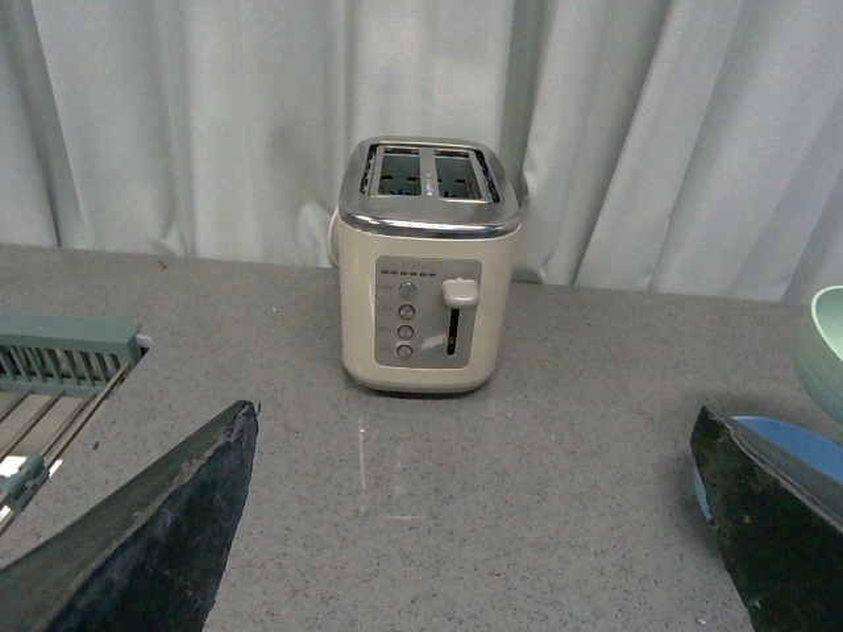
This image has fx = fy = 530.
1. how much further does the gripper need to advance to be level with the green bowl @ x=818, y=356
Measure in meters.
roughly 0.219 m
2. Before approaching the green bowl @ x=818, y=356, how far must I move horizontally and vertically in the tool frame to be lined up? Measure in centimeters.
26.3 cm to the right, 13.1 cm down
